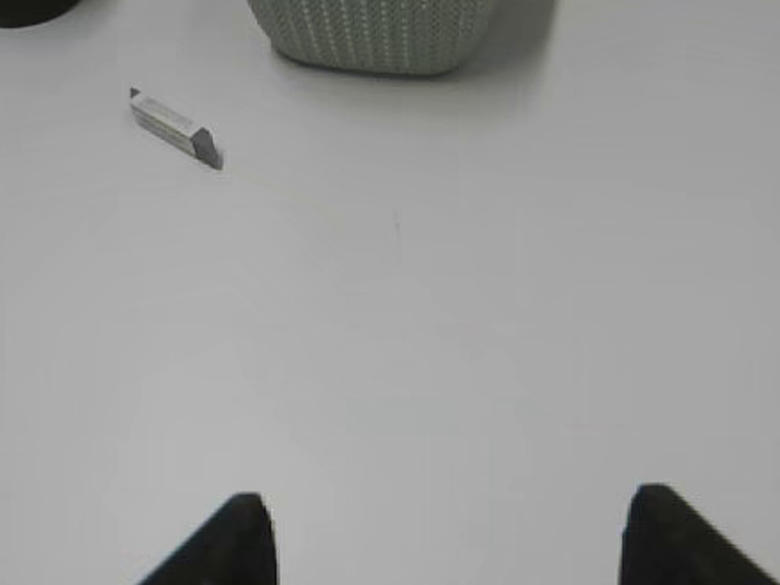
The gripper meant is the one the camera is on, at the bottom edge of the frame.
Give me the side offset to the basket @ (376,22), measured from the fingertips. Tell me briefly. From here, 3.2 centimetres to the left.
In the wrist camera's image, what's the vertical gap between the basket and the gripper's pointing direction? Tell me briefly. Around 5.4 centimetres up, I think.
what correction lines the end effector up with the eraser? horizontal and vertical
Tell me briefly. Adjust 13.4 centimetres to the left and 0.5 centimetres up.
How far forward until the jaws are level with the basket? Tell me briefly. 37.8 centimetres or so.
